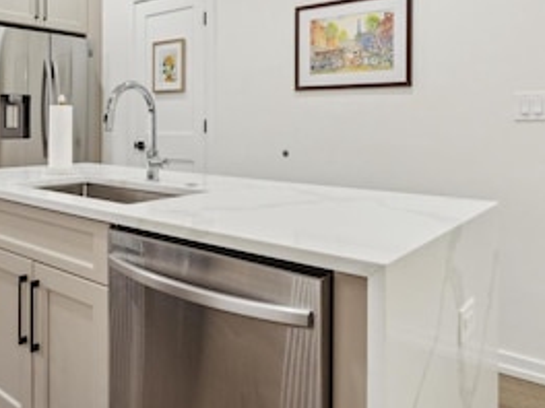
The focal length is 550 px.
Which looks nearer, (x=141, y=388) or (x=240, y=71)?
(x=141, y=388)

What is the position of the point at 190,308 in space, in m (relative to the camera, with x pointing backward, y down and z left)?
(-1.30, 0.23, 0.20)

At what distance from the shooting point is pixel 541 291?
2873 mm

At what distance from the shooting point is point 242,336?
1.23m

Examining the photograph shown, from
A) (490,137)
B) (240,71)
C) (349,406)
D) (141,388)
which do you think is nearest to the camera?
(349,406)

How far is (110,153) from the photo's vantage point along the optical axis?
4326 millimetres

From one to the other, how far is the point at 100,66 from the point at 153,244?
132 inches

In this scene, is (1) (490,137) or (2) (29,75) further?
(2) (29,75)

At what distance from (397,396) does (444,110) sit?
207 centimetres

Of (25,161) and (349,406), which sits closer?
(349,406)

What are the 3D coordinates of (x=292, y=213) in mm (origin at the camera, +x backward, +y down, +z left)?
(-1480, 16, -36)

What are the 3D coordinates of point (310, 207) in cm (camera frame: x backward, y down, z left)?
(-159, 0, -9)

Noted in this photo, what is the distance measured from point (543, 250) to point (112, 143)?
2.97m

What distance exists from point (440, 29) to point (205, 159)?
1678mm

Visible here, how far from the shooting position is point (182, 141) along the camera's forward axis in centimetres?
387

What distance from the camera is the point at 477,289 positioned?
1583 millimetres

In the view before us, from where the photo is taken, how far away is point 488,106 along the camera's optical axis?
2.84 m

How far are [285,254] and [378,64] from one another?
2.18 metres

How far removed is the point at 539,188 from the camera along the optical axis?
280 cm

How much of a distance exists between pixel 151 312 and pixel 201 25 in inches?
109

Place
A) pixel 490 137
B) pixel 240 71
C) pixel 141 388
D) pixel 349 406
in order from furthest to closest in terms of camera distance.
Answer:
pixel 240 71
pixel 490 137
pixel 141 388
pixel 349 406

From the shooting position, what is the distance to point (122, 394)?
4.85 feet

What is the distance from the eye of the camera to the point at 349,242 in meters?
1.18
